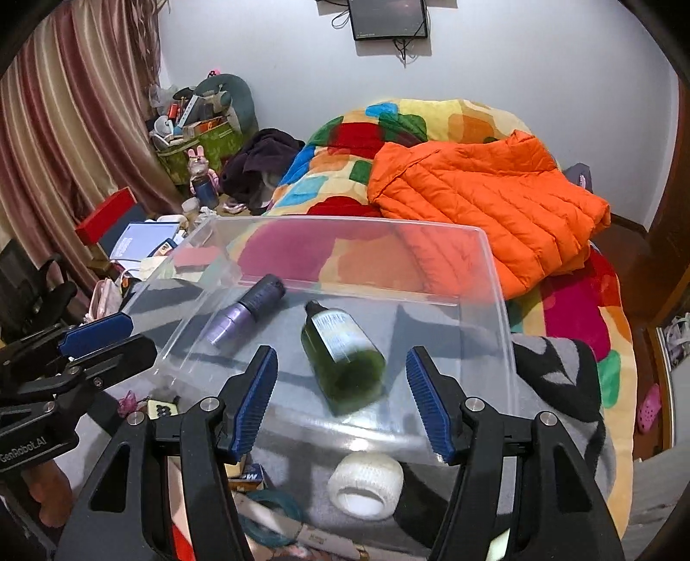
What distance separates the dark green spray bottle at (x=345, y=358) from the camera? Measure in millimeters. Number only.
146
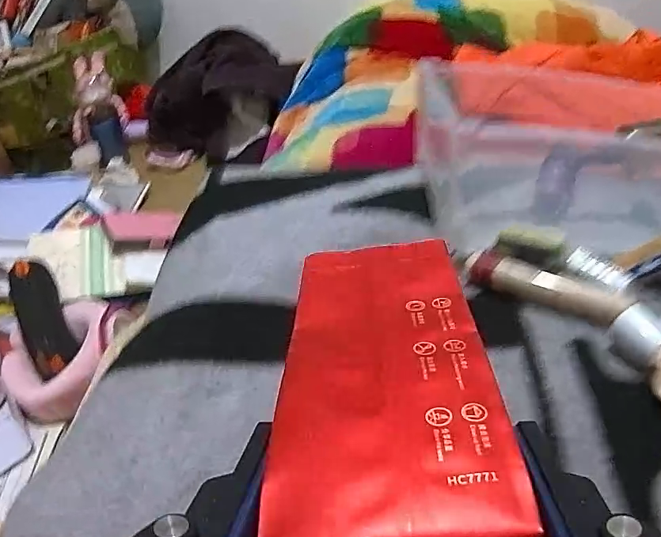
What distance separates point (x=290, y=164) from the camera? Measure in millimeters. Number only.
584
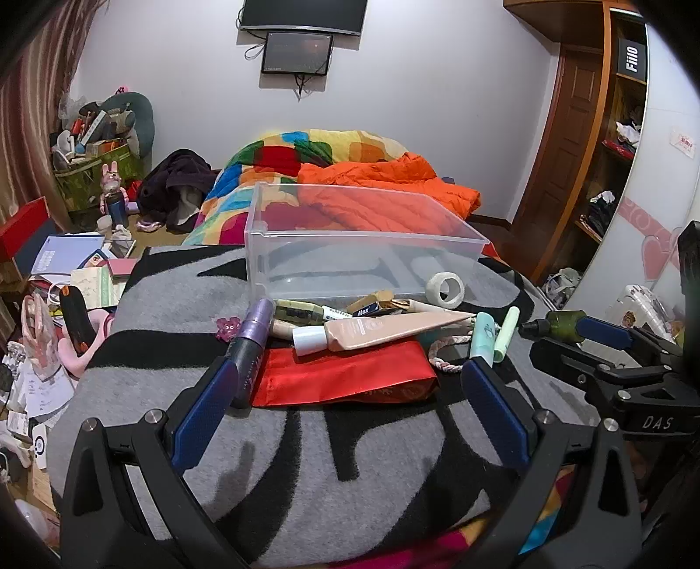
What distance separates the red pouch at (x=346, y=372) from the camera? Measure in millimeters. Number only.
175
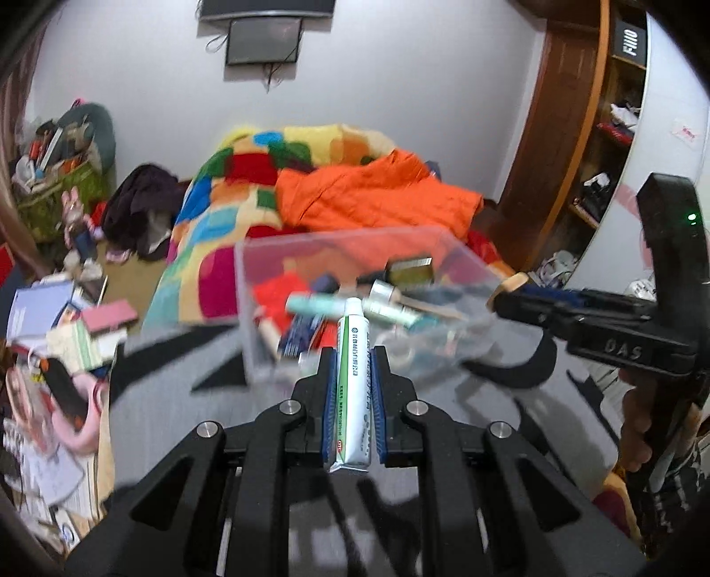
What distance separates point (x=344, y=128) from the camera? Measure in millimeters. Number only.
813
